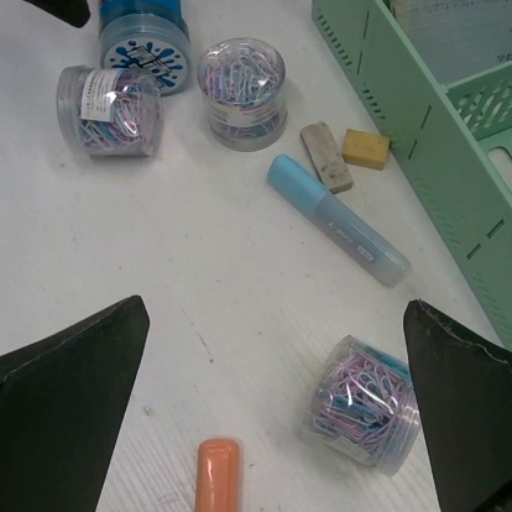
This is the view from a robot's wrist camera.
Query: In the photo, is the blue marker at pixel (290,179) further right or further left than the blue jar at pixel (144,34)?
[1] right
[2] left
Result: [1] right
Query: How should the orange-capped marker at pixel (218,482) be displaced, using the camera's left/right, up/down and forward/back directions, so that it sits where the blue jar at pixel (144,34) is?
[1] left: 6 centimeters, up: 28 centimeters and forward: 6 centimeters
[2] right: 6 centimeters, up: 28 centimeters and forward: 6 centimeters
[3] left: 6 centimeters, down: 28 centimeters and forward: 6 centimeters
[4] right: 6 centimeters, down: 28 centimeters and forward: 6 centimeters
Result: [1] left: 6 centimeters, up: 28 centimeters and forward: 6 centimeters
Query: In the image, to move the blue marker at pixel (290,179) to the blue jar, is the direction down or up?
[1] down
[2] up
Result: [2] up
Query: Say the robot moves its gripper 30 centimeters forward in the direction it's pointing. Would the fingertips end up past where they'd be level with the blue marker at pixel (290,179)?
[1] No
[2] Yes
Result: [2] Yes
